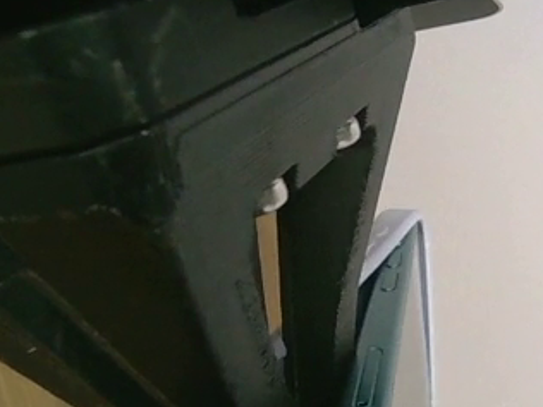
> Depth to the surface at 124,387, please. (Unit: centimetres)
9.4 centimetres
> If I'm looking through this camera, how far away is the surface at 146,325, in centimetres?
6.9 centimetres
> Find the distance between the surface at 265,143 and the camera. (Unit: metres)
0.069 metres
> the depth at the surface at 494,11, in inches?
5.8 inches
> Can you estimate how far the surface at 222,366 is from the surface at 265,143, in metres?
0.025 metres
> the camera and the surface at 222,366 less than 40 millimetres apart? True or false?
false
